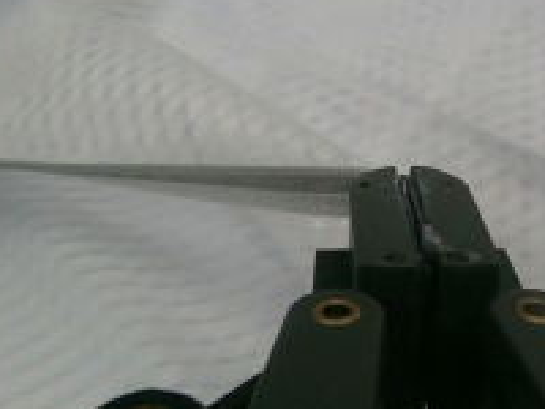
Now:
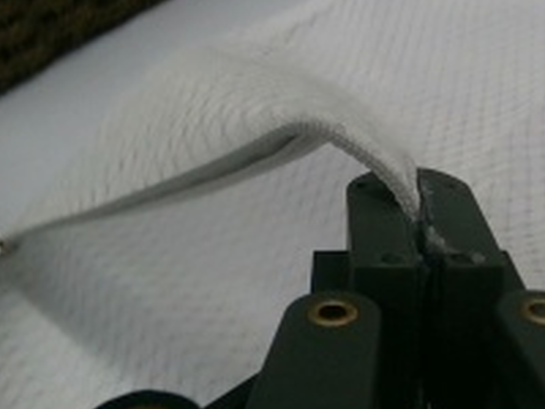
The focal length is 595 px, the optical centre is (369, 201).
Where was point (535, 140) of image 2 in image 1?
[518, 45]
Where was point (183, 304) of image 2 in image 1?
[104, 237]
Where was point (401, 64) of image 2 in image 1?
out of view
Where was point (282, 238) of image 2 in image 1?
[221, 160]
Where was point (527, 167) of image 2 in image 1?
[508, 76]
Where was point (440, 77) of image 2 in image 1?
out of view
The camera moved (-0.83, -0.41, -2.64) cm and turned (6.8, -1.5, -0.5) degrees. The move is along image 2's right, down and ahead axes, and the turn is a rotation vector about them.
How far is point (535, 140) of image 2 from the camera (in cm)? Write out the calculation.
Same point in image 1: (518, 45)
Lens distortion: small
Corrected for the turn = (518, 45) rotated by (-6.8, 1.5, 0.5) degrees = (532, 119)
Parallax in y = 119 − 140 = -21 px
Pixels from centre = 119 − 201 = -82 px
Depth = (focal length × move down − pixels from centre × move ahead) ÷ parallax = (595 × (-0.41) − (-82) × (-2.64)) ÷ (-21) = (-243.95 − 216.48) ÷ (-21) = -460.43 ÷ (-21) = 21.9 cm
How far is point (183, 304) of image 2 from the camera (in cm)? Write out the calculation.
Same point in image 1: (104, 237)
Lens distortion: small
Corrected for the turn = (104, 237) rotated by (-6.8, 1.5, 0.5) degrees = (118, 306)
Parallax in x = 118 − 183 = -65 px
Pixels from centre = 118 − 369 = -251 px
Depth = (focal length × move right − pixels from centre × move ahead) ÷ parallax = (595 × (-0.83) − (-251) × (-2.64)) ÷ (-65) = (-493.85 − 662.64) ÷ (-65) = -1156.49 ÷ (-65) = 17.8 cm
